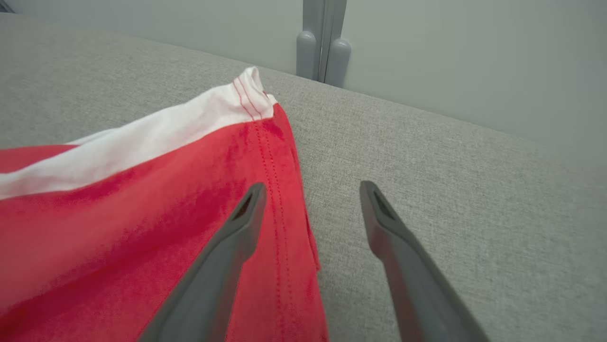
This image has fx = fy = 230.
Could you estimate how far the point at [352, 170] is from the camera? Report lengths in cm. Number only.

17.8

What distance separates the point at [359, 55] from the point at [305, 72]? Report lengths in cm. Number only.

11.7

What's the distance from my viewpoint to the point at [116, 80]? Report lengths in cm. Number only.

21.1

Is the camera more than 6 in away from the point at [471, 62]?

yes

